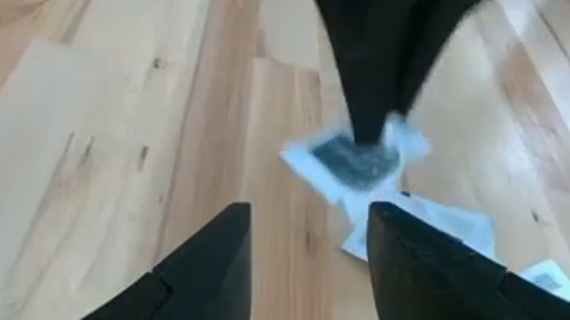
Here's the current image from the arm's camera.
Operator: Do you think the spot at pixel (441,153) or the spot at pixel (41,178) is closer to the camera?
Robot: The spot at pixel (41,178)
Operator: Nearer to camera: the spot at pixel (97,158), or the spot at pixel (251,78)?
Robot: The spot at pixel (97,158)
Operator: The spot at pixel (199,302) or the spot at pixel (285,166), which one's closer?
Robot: The spot at pixel (199,302)
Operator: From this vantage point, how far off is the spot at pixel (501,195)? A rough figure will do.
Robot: 32 cm
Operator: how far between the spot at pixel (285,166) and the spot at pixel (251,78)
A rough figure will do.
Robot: 7 cm
